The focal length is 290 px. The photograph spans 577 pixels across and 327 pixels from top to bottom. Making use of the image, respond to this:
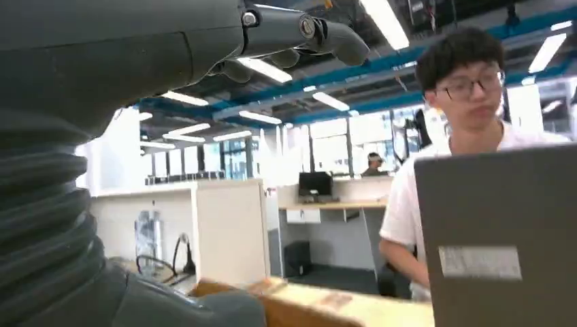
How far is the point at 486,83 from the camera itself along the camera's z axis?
571mm

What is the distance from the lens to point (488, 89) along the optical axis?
1.881 ft
